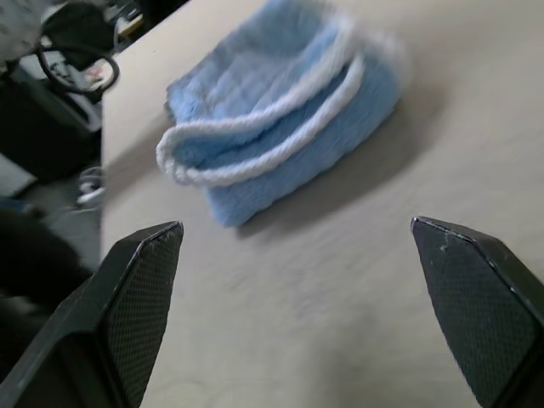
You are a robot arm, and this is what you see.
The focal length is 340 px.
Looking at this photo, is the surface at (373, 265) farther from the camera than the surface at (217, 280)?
No

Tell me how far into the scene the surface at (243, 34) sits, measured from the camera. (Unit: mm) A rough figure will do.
229 mm

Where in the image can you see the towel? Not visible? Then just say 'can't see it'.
(280, 111)

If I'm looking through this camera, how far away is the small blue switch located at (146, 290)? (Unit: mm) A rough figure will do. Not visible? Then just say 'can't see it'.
can't see it

